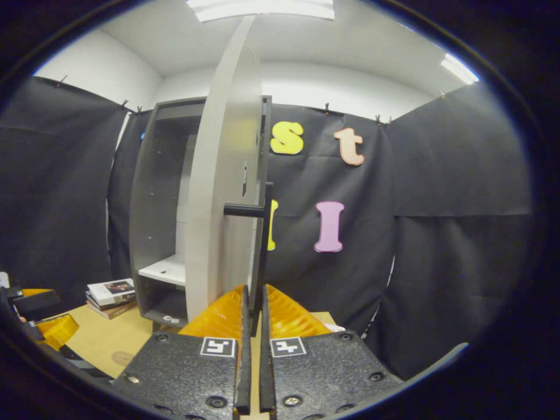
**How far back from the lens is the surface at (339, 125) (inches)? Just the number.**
43.1

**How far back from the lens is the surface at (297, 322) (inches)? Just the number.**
3.2

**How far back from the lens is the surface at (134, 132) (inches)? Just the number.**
32.9

